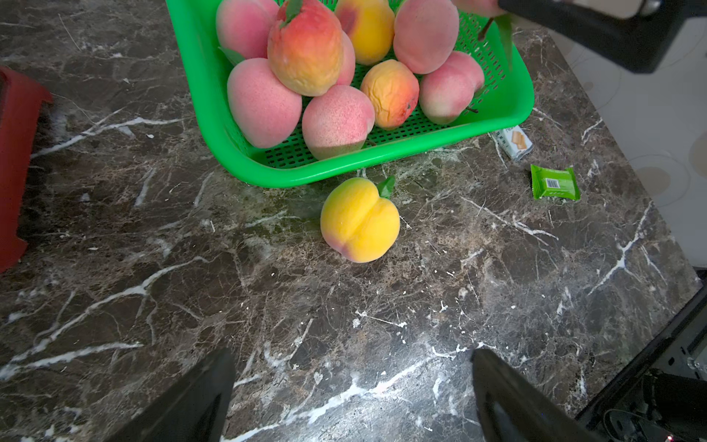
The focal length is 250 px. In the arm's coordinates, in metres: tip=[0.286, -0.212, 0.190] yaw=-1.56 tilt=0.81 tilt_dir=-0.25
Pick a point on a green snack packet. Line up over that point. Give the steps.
Green snack packet: pixel (553, 183)
Where the gripper would land: (307, 324)
Offset right in the image: about 0.370 m
Offset up in the image: about 0.185 m
Image right, in the arm's axes = (cos(yaw), sin(yaw)) = (cos(-1.56), sin(-1.56)) = (0.011, -1.000)
Image up, in the arm's axes = (-sin(yaw), cos(yaw)) = (1.000, 0.011)
Move = offset right * image right + offset up * image up = 0.370 * (0.011, -1.000) + 0.185 * (1.000, 0.011) = (0.189, -0.368) m
Target = tip + move = (0.286, -0.212) + (0.189, -0.368) = (0.475, -0.580) m
Distance to move = sqrt(0.189^2 + (-0.368)^2) = 0.414 m
Lined up to begin with (within 0.02 m)? 0.414 >= 0.02, so no
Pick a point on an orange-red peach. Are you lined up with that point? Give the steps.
Orange-red peach: pixel (305, 48)
Where the gripper would land: (307, 324)
Offset right in the image: about -0.023 m
Offset up in the image: about 0.199 m
Image right, in the arm's axes = (cos(yaw), sin(yaw)) = (cos(-1.56), sin(-1.56)) = (0.011, -1.000)
Image up, in the arm's axes = (-sin(yaw), cos(yaw)) = (1.000, 0.011)
Move = offset right * image right + offset up * image up = -0.023 * (0.011, -1.000) + 0.199 * (1.000, 0.011) = (0.199, 0.025) m
Target = tip + move = (0.286, -0.212) + (0.199, 0.025) = (0.485, -0.187) m
Distance to move = sqrt(0.199^2 + 0.025^2) = 0.201 m
Lined up (within 0.02 m)? 0.201 >= 0.02, so no
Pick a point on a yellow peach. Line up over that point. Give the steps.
Yellow peach: pixel (359, 215)
Where the gripper would land: (307, 324)
Offset right in the image: about 0.037 m
Offset up in the image: about 0.094 m
Image right, in the arm's axes = (cos(yaw), sin(yaw)) = (cos(-1.56), sin(-1.56)) = (0.011, -1.000)
Image up, in the arm's axes = (-sin(yaw), cos(yaw)) = (1.000, 0.011)
Move = offset right * image right + offset up * image up = 0.037 * (0.011, -1.000) + 0.094 * (1.000, 0.011) = (0.094, -0.036) m
Target = tip + move = (0.286, -0.212) + (0.094, -0.036) = (0.380, -0.248) m
Distance to move = sqrt(0.094^2 + (-0.036)^2) = 0.101 m
Lined up to begin with (within 0.02 m)? 0.101 >= 0.02, so no
